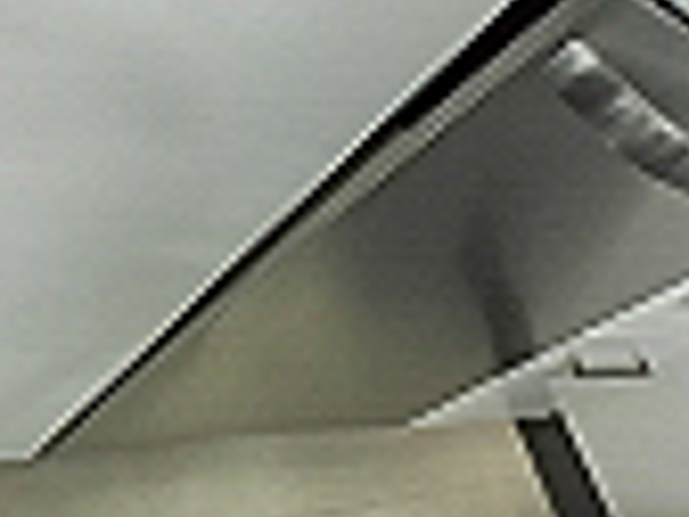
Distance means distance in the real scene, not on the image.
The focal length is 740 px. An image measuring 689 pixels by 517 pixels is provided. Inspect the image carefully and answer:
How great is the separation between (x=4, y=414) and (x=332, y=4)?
547 mm

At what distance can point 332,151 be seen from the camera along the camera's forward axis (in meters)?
0.466

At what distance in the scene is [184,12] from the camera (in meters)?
0.334

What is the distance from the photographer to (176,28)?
341 millimetres

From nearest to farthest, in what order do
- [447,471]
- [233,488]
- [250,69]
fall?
[250,69] < [233,488] < [447,471]

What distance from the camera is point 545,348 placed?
1.043 meters

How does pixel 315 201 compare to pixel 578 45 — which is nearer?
pixel 578 45

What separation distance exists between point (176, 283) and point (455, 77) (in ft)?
0.873

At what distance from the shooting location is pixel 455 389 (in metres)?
1.119

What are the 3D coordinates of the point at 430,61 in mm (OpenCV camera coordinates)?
(47, -109, 416)

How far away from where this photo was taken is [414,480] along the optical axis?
133.3 cm

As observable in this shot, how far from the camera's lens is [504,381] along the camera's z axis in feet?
3.841

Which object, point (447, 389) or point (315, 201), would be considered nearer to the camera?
point (315, 201)

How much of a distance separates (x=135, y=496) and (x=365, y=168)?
2.234 ft

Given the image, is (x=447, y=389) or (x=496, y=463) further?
(x=496, y=463)

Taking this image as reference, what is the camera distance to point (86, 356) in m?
0.654

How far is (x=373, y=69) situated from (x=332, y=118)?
1.70 inches

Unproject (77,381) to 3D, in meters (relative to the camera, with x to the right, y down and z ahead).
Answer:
(-0.253, 0.117, 0.695)

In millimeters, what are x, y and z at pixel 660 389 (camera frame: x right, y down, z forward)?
(591, 247, 1439)

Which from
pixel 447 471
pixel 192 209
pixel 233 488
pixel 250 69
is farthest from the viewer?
pixel 447 471

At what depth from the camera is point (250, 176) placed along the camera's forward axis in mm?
463

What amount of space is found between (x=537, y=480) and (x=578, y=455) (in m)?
0.099

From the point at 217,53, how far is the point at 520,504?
1.337 m
